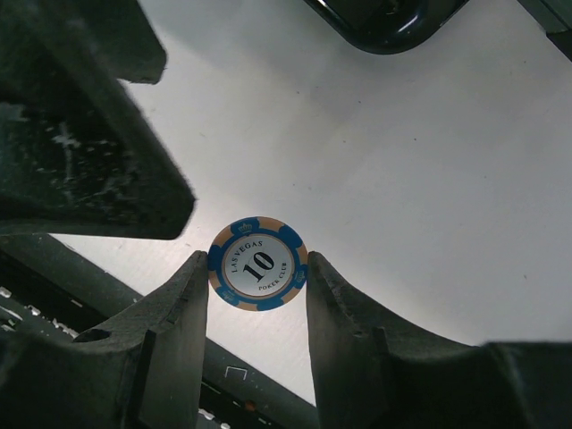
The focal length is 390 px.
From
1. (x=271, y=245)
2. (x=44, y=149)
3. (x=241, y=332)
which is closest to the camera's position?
(x=44, y=149)

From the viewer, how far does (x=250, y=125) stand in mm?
191

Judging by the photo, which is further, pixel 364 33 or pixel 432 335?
pixel 364 33

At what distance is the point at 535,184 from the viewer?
0.213 m

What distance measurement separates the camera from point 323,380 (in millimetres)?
98

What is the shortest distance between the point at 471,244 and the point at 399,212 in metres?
0.046

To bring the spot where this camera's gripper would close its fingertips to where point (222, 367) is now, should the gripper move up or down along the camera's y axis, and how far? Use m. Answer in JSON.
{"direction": "down", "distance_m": 0.078}

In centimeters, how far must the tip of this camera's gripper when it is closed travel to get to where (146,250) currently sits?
8.3

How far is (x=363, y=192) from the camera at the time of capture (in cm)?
20.5

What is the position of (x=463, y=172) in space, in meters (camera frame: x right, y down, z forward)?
(0.093, -0.022, 0.208)

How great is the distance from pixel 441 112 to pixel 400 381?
0.585 feet

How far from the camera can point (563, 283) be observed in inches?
9.09

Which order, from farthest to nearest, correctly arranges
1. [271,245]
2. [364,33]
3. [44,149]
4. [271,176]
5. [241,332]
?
[241,332] > [271,176] > [364,33] > [271,245] > [44,149]

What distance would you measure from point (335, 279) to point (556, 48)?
17.5 cm

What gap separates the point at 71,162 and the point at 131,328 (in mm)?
34

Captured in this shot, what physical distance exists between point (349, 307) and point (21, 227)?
0.229 ft

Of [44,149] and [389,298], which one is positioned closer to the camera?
[44,149]

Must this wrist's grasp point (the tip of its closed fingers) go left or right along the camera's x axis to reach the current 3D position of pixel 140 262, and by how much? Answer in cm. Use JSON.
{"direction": "left", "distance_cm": 6.8}

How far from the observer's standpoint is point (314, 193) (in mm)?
203

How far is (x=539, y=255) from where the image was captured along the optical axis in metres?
0.225

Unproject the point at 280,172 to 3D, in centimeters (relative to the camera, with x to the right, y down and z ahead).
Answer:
(-0.3, -2.2, 19.8)

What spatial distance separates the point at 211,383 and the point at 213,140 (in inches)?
5.89

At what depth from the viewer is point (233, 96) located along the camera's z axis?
186 millimetres

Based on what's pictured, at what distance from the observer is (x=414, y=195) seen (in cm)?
20.8

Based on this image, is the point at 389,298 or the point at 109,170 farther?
the point at 389,298

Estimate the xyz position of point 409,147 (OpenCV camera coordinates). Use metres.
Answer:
(0.063, -0.035, 0.201)

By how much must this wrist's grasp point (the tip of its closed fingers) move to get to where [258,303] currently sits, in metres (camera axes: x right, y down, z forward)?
(-0.001, 0.018, 0.004)
